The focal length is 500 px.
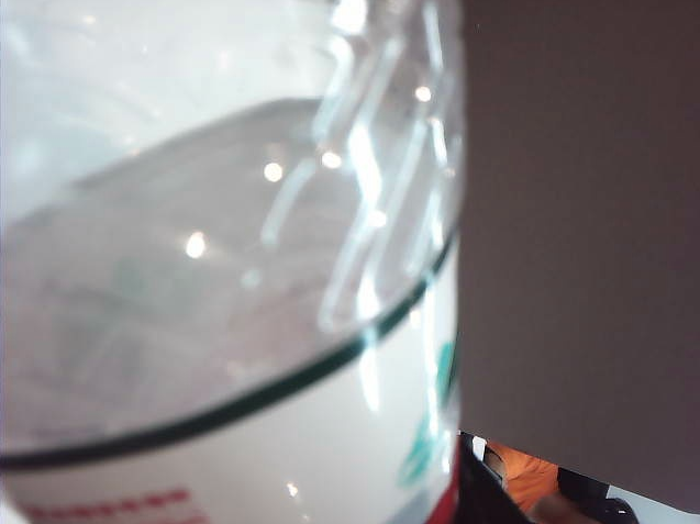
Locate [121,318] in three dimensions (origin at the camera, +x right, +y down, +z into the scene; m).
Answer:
(-0.102, 0.025, 0.226)

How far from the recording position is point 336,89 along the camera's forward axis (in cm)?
35.2

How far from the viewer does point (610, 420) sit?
0.45 metres

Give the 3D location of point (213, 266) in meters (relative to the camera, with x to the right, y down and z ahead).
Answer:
(-0.070, 0.002, 0.258)

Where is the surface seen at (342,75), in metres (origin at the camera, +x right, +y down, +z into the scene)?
(-0.005, -0.133, 0.355)

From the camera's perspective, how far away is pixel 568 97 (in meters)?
0.38

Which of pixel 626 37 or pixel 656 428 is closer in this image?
pixel 626 37

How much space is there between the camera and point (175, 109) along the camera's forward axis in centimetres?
26.9

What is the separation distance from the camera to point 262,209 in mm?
292

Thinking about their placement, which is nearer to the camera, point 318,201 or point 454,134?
point 318,201

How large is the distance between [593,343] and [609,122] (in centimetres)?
18.7

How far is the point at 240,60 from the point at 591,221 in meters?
0.29

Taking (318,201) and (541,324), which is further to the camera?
(541,324)

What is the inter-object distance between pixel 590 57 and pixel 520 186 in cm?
10.8

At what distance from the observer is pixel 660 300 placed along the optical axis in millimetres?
391

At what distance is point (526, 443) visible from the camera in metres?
0.51

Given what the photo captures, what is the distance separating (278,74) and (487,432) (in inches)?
16.38

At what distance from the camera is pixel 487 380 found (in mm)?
509

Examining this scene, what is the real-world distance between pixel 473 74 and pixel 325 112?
0.15 meters

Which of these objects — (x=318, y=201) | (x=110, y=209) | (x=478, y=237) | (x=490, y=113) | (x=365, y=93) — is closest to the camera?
(x=110, y=209)

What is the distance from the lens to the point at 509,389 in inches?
19.63

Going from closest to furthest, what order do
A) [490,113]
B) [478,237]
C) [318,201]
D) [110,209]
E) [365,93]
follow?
[110,209]
[318,201]
[365,93]
[490,113]
[478,237]

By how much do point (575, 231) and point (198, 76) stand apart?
0.31m
